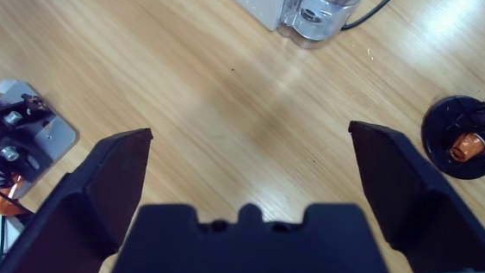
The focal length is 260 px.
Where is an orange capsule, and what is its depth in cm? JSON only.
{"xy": [466, 143], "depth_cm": 29.4}
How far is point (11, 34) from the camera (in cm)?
33.5
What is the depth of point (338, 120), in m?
0.34
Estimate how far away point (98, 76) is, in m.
0.33
